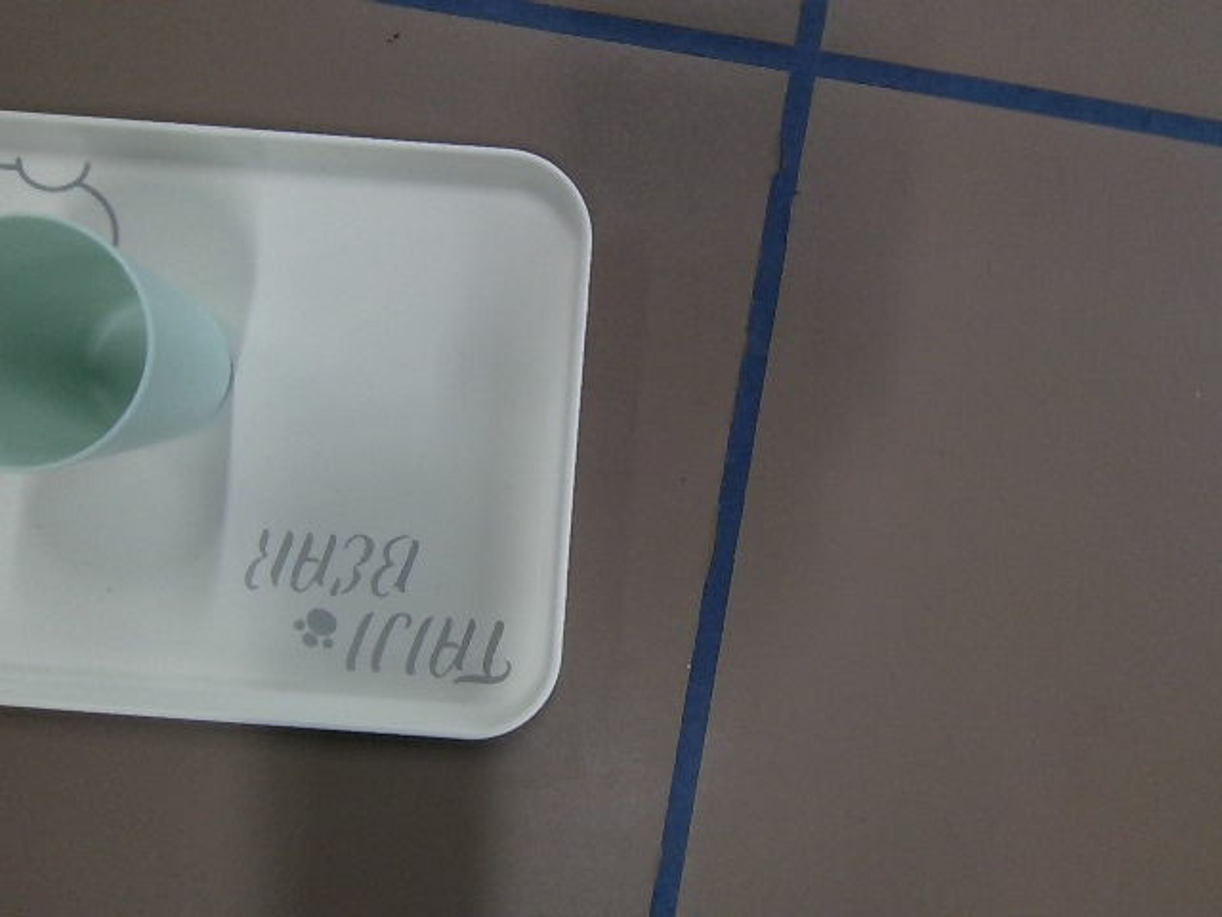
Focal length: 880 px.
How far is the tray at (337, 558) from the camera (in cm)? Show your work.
Actual span: about 22.8 cm
Edges: (256, 723), (298, 134)
Span in the image = sqrt((298 - 256)^2 + (723 - 134)^2) = 590 px
Distance = focal length * actual span / span in the image = 880 * 22.8 / 590 = 34.0 cm
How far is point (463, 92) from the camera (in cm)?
34.5
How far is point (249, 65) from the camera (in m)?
0.343
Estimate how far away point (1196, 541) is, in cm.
35.5
